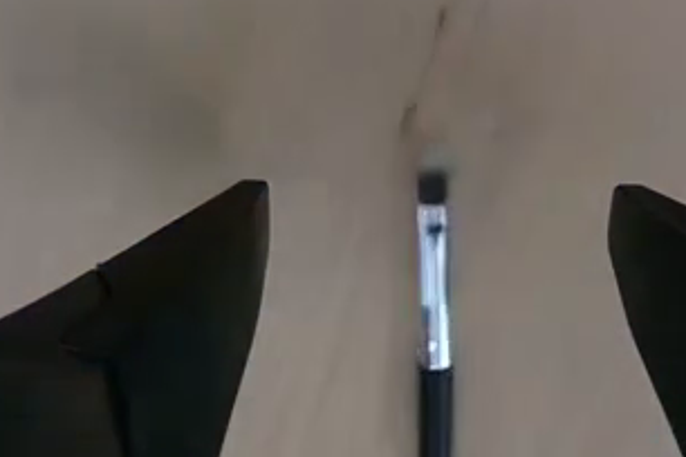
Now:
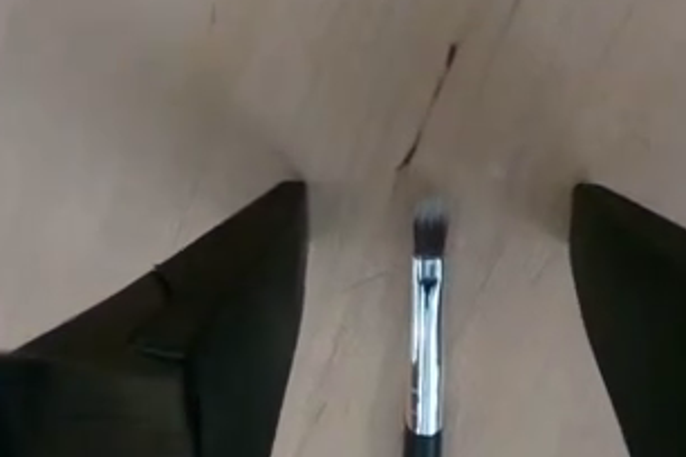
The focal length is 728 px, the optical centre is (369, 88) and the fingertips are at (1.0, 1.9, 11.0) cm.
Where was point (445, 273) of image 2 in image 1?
[450, 219]
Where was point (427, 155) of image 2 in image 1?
[427, 110]
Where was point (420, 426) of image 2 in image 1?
[433, 363]
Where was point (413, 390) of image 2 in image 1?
[424, 331]
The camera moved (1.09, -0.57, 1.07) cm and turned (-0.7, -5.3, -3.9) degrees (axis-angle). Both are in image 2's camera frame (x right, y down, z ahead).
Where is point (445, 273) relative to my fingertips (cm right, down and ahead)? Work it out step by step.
Match in image 1: (450, 219)
Lens distortion: small
Corrected for the turn = (450, 219) rotated by (0.7, 5.3, 3.9) degrees = (510, 219)
Shift in x = 510 - 445 = 65 px
Pixels from centre = 510 - 369 = 141 px
Depth = (focal length * move right - pixels from centre * move ahead) / shift = (728 * 1.09 - 141 * 1.07) / 65 = (793.52 - 150.87) / 65 = 642.65 / 65 = 9.9 cm
Right of the camera = (x - centre x) * depth / focal length = (445 - 369) * 9.9 / 728 = 1.0 cm
Down from the camera = (y - centre y) * depth / focal length = (273 - 88) * 9.9 / 728 = 2.5 cm
Offset = (right, down, depth) - fingertips = (1.0, 2.5, 9.9) - (1.0, 1.9, 11.0) = (0.0, 0.6, -1.1) cm
Between the fingers? yes
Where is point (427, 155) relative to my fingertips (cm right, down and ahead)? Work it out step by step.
Match in image 1: (427, 110)
Lens distortion: small
Corrected for the turn = (427, 110) rotated by (0.7, 5.3, 3.9) degrees = (494, 108)
Shift in x = 494 - 427 = 67 px
Pixels from centre = 494 - 369 = 125 px
Depth = (focal length * move right - pixels from centre * move ahead) / shift = (728 * 1.09 - 125 * 1.07) / 67 = (793.52 - 133.75) / 67 = 659.77 / 67 = 9.8 cm
Right of the camera = (x - centre x) * depth / focal length = (427 - 369) * 9.8 / 728 = 0.8 cm
Down from the camera = (y - centre y) * depth / focal length = (155 - 88) * 9.8 / 728 = 0.9 cm
Offset = (right, down, depth) - fingertips = (0.8, 0.9, 9.8) - (1.0, 1.9, 11.0) = (-0.2, -1.0, -1.2) cm
Between the fingers? maybe
